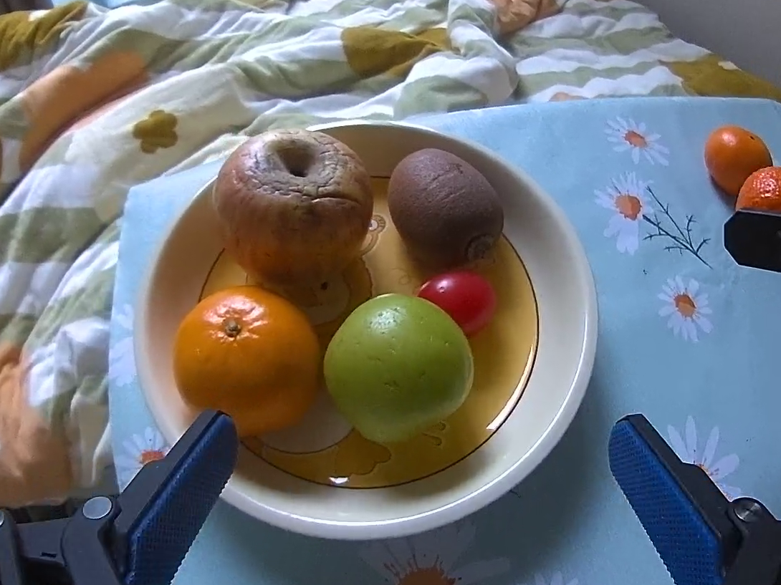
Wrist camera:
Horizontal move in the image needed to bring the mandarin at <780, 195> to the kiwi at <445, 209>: left.
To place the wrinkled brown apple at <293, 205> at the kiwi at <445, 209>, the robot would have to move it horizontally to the right in the image.
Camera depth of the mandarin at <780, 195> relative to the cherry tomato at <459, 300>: closer.
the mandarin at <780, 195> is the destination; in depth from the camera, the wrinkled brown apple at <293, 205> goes closer
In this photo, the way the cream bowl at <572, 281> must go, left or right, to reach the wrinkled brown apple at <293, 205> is left.
